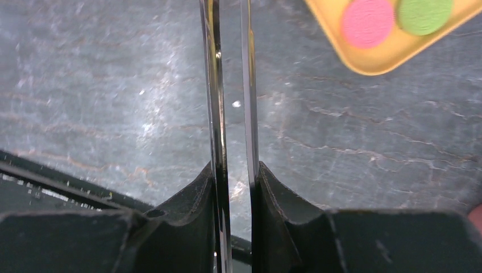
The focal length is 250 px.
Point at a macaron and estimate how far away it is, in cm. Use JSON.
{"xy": [369, 15], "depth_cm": 21.5}
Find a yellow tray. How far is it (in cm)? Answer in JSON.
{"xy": [375, 61], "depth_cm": 22.9}
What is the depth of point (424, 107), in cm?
24.6
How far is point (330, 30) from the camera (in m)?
0.22
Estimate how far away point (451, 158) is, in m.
0.26
